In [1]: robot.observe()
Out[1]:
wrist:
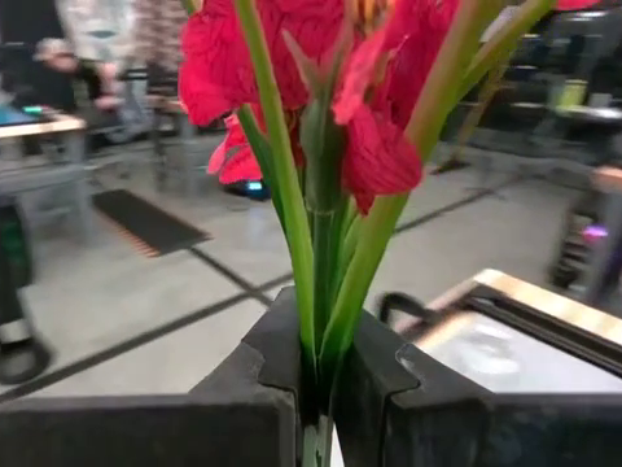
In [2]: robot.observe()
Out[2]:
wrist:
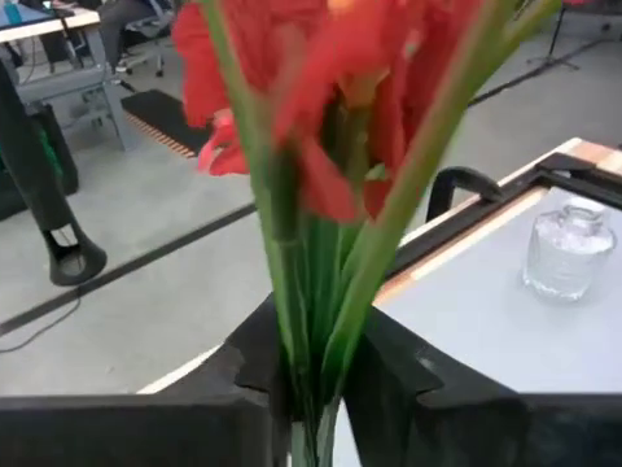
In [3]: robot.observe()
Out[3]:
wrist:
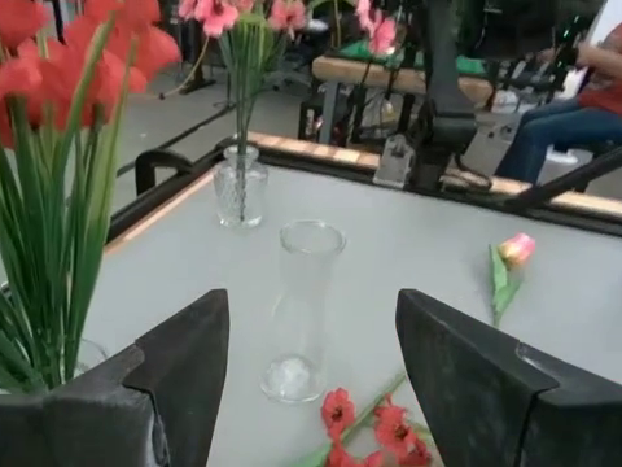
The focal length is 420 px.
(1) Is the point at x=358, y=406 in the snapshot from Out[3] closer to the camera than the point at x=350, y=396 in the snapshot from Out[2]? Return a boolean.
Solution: false
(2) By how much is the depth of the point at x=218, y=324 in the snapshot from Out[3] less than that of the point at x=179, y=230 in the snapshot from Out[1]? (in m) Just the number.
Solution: 3.07
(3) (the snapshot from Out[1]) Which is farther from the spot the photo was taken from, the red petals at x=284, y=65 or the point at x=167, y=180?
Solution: point at x=167, y=180
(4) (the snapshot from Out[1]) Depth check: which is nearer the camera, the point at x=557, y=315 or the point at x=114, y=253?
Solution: point at x=557, y=315
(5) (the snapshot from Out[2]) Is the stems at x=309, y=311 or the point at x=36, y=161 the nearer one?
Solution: stems at x=309, y=311
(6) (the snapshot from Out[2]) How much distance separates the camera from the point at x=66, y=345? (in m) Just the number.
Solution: 1.57
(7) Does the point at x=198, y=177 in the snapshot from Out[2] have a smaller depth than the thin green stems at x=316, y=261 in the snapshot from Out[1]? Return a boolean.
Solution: false
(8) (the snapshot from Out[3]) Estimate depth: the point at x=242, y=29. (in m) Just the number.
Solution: 0.40
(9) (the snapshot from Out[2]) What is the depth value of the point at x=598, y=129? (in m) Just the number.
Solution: 2.76
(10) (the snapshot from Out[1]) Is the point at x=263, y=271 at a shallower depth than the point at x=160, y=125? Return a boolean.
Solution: true
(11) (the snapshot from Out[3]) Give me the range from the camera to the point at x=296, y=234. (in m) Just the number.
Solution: 0.30
